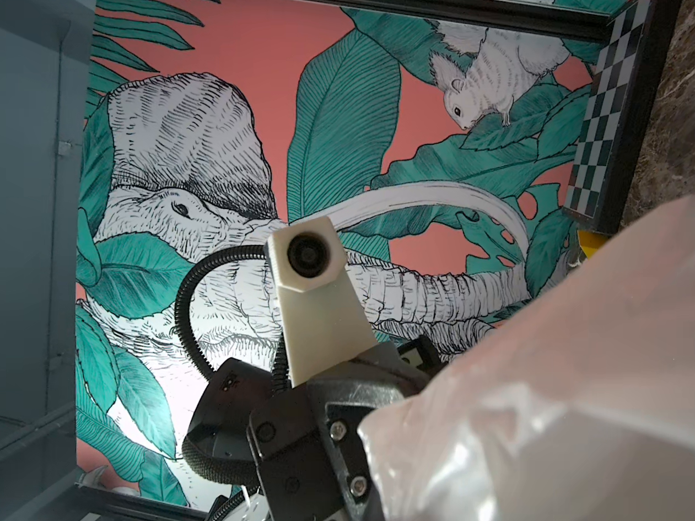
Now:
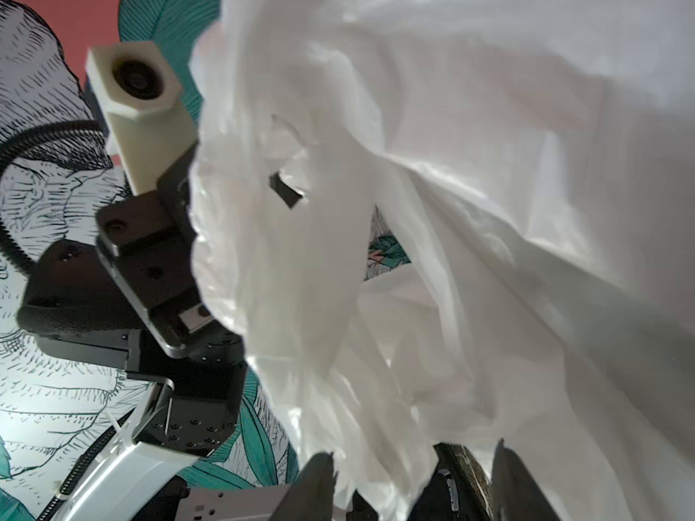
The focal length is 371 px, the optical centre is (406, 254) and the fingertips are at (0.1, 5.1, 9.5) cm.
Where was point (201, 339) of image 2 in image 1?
out of view
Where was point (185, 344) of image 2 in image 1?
out of view
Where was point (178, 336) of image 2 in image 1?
out of view
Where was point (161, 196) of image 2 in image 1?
[309, 397]
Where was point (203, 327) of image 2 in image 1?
out of view
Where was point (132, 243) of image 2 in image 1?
[277, 451]
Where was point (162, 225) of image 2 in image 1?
[305, 431]
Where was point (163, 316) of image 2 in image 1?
out of view
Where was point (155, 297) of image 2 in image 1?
[288, 520]
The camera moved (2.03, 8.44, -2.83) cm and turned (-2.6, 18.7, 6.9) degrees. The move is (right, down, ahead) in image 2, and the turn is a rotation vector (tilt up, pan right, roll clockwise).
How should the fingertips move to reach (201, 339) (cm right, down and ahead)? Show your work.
In image 1: out of view, so can't triangulate
Depth ≈ 16.9 cm
Right of the camera ≈ -9.3 cm
Down from the camera ≈ 3.6 cm
From the fingertips = (right, down, depth) − fingertips = (-9.3, 3.6, 16.9) − (0.1, 5.1, 9.5) = (-9.4, -1.5, 7.4) cm
Would closing now pinch that exact spot? no
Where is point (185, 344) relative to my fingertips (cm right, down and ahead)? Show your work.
In image 1: out of view, so can't triangulate
Depth ≈ 16.4 cm
Right of the camera ≈ -9.8 cm
Down from the camera ≈ 3.7 cm
From the fingertips = (right, down, depth) − fingertips = (-9.8, 3.7, 16.4) − (0.1, 5.1, 9.5) = (-9.9, -1.4, 6.9) cm
Would closing now pinch that exact spot? no
